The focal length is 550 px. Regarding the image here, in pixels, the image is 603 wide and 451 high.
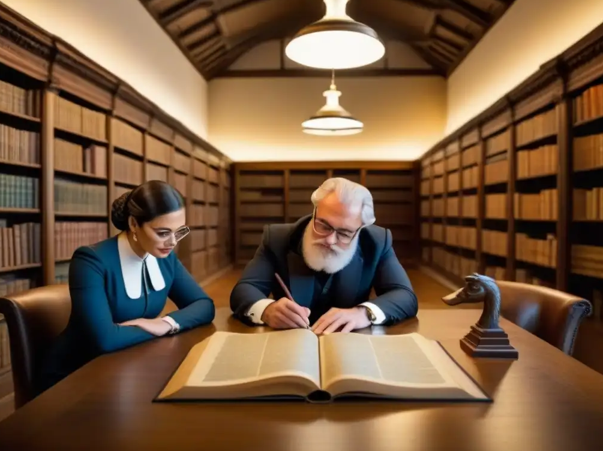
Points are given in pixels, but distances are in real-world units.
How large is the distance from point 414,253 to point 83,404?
31.0 ft

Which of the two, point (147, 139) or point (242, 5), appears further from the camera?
point (242, 5)

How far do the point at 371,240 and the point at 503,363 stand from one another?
36.7 inches

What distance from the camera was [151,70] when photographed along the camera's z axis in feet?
21.8

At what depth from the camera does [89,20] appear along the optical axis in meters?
4.90

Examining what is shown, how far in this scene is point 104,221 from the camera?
4.71 m

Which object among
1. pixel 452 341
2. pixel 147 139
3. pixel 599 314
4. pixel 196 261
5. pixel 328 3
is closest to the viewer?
pixel 452 341

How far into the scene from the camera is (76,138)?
428 cm

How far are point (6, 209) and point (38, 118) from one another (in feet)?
2.25

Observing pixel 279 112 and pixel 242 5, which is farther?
pixel 279 112

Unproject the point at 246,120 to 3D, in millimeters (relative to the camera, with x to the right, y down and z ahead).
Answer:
(-1037, -1984, 10356)

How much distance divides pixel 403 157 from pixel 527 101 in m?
5.27

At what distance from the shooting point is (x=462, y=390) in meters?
1.10

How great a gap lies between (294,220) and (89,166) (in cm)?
626

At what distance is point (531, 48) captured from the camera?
19.1ft

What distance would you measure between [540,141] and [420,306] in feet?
6.29

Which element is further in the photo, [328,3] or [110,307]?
[328,3]

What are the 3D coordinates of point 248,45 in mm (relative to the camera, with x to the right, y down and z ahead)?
(-972, -3288, 10033)

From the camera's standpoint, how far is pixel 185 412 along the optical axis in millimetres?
1024

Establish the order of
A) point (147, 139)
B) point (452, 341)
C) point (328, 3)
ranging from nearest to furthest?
point (452, 341), point (328, 3), point (147, 139)

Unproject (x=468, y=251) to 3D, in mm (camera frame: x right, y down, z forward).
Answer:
(2250, 356, 7439)

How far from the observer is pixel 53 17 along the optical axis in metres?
4.28

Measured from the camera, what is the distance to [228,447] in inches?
34.6
